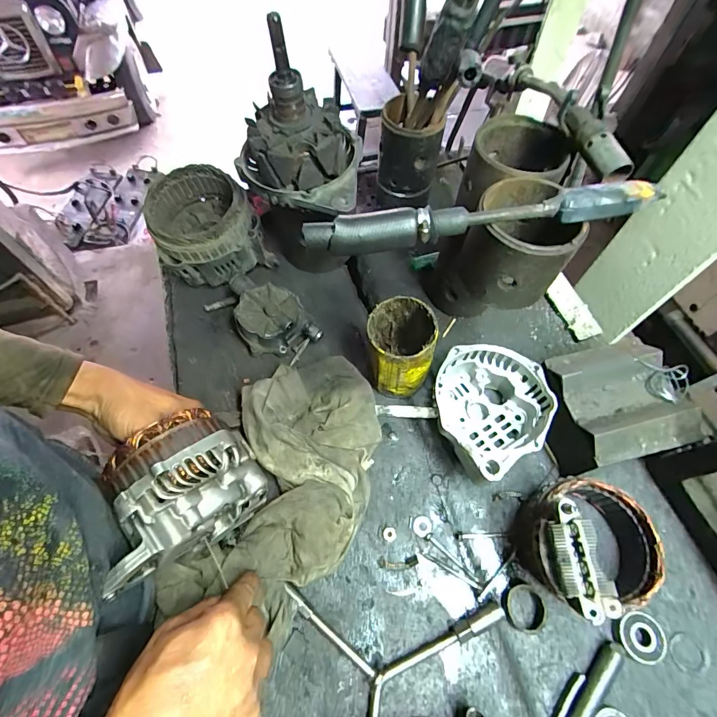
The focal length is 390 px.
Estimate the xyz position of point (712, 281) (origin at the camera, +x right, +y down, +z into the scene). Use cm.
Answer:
(70.6, -15.4, 77.3)

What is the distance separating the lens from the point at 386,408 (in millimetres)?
477

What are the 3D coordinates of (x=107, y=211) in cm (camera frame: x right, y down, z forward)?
(-119.8, -70.0, 185.3)

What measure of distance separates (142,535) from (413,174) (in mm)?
498

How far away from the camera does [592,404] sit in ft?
1.321

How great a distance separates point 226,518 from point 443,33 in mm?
474

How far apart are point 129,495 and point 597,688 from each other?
1.428 feet

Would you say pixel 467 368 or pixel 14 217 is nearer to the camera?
pixel 467 368

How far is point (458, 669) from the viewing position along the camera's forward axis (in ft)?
1.191

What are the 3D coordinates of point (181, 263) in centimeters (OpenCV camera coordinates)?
(-23.4, -12.6, 51.3)

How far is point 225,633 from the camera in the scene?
0.262 meters

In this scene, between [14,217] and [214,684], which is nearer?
[214,684]

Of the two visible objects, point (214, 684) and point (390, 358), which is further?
point (390, 358)

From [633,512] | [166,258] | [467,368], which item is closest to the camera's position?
[633,512]

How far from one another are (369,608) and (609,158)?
18.19 inches

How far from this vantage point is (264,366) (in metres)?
0.518

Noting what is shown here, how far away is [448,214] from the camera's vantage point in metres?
0.299

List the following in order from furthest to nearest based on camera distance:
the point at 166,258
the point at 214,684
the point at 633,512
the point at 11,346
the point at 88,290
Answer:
1. the point at 88,290
2. the point at 166,258
3. the point at 633,512
4. the point at 11,346
5. the point at 214,684

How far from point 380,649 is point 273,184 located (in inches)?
19.76

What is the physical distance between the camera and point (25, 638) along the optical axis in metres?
0.234

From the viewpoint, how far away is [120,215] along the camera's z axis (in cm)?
186.4

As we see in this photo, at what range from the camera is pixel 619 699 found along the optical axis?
35.1cm
